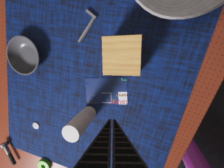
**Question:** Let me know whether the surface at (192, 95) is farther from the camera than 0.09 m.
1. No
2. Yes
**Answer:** 2.

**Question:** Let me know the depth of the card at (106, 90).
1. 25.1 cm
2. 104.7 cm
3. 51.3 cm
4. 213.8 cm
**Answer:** 1.

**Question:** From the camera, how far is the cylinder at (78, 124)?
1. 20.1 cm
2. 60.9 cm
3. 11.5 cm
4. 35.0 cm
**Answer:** 1.

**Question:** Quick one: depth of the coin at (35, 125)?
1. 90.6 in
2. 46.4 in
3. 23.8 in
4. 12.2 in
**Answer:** 4.

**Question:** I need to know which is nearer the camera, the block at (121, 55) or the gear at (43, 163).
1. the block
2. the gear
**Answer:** 1.

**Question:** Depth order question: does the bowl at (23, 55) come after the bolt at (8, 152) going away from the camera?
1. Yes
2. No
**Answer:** 2.

